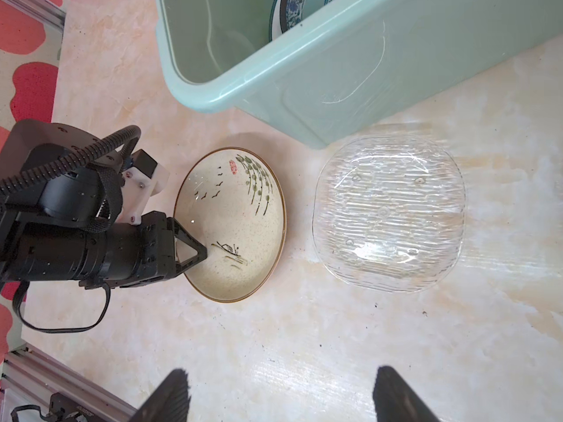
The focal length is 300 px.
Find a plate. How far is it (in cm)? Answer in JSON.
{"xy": [230, 202], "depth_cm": 38.8}
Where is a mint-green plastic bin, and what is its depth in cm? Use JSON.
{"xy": [427, 22], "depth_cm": 17.9}
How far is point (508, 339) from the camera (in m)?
0.253
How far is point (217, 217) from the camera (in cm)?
39.8
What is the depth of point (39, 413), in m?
0.568
